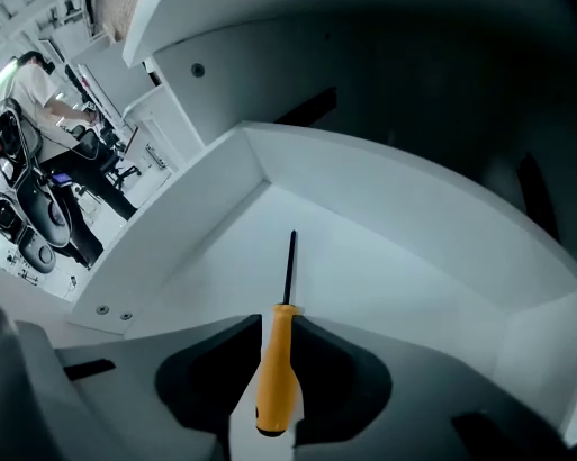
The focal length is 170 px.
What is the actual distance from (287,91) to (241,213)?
194mm

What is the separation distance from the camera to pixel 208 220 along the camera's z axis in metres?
0.191

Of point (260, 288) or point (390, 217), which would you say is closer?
point (390, 217)

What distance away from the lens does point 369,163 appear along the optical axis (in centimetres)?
10.5

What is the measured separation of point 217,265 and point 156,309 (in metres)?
0.098

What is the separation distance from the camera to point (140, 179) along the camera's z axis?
5.874 ft

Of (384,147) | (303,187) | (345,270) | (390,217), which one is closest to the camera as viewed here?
(384,147)

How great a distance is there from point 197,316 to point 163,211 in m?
0.113

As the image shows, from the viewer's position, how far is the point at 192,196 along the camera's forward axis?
0.532ft

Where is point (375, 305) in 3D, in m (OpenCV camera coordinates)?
(0.072, 0.061, 0.126)

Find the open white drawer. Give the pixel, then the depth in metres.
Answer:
(402, 234), 0.129 metres

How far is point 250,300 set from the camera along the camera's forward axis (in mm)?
148

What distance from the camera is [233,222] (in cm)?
20.3

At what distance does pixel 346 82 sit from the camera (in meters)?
0.290

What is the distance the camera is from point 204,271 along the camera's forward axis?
173 millimetres

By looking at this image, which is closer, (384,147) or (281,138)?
(384,147)

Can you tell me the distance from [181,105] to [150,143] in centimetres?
147.5

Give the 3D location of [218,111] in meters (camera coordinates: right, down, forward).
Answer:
(-0.076, -0.134, 0.159)
